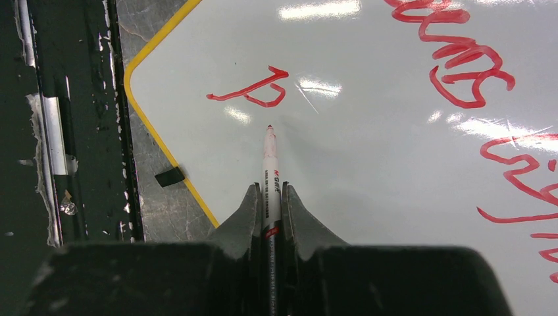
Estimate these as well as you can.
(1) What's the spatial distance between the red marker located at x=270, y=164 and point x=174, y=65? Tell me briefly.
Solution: About 118 millimeters, straight-line.
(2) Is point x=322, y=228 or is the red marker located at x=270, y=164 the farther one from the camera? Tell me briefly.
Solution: The red marker located at x=270, y=164 lies farther out.
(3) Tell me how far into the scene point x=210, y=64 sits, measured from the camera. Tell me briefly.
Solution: The depth is 201 millimeters.
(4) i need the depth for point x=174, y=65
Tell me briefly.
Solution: Approximately 212 millimeters.
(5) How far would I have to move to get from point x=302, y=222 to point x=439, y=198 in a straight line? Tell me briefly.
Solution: Best guess: 131 millimeters.
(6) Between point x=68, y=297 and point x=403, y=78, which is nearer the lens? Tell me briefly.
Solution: Point x=68, y=297, I think.
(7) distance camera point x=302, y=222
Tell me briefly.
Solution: 91 millimeters or so.
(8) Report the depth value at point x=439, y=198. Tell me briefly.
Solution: Roughly 181 millimeters from the viewpoint.
